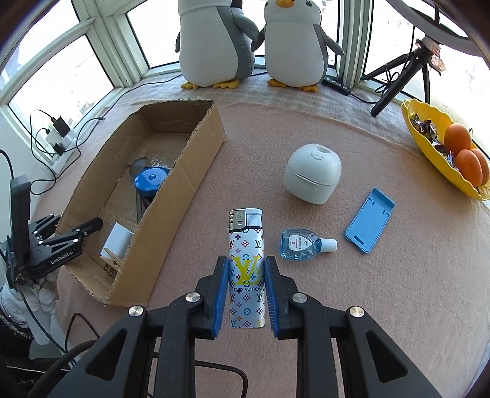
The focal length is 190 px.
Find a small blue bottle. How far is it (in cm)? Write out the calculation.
Location: (302, 243)
Opposite edges: (308, 230), (308, 259)
Apparent size = 259 − 230 = 29 px
Actual size ≈ 2.7 cm
Distance from the camera = focal length × actual size ÷ apparent size = 190 × 2.7 ÷ 29 = 17.7 cm
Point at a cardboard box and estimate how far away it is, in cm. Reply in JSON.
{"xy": [190, 171], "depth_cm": 19.6}
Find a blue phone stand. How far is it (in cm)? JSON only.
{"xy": [369, 223], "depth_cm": 17.7}
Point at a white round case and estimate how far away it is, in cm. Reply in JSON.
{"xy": [312, 178], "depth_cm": 15.6}
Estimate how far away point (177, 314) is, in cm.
6.6
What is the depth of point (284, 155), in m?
0.235
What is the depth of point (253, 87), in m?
0.331
